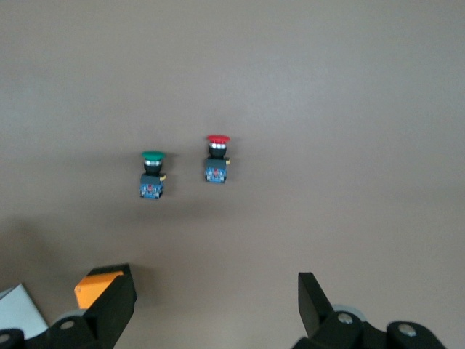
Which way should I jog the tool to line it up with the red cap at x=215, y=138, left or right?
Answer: For the red cap at x=215, y=138, it's left.
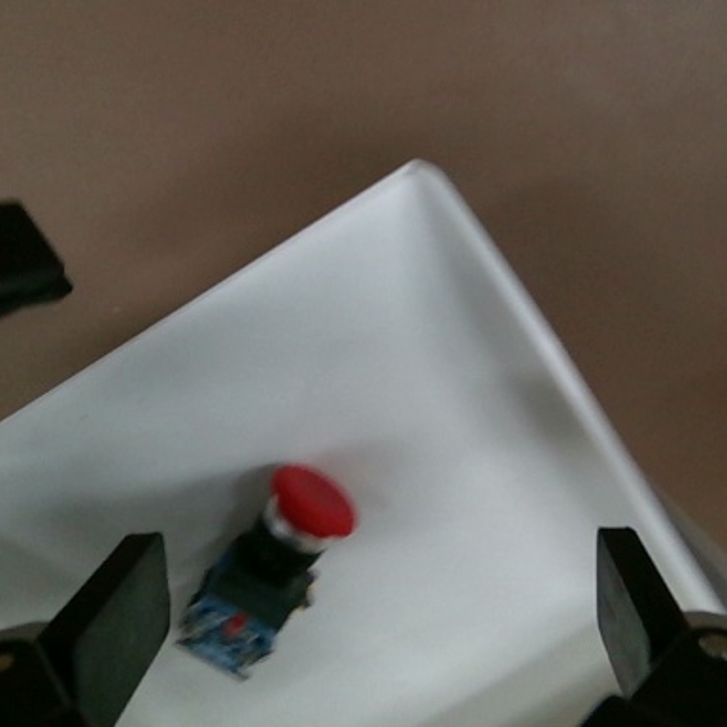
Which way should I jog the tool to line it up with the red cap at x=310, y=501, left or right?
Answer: For the red cap at x=310, y=501, it's left.
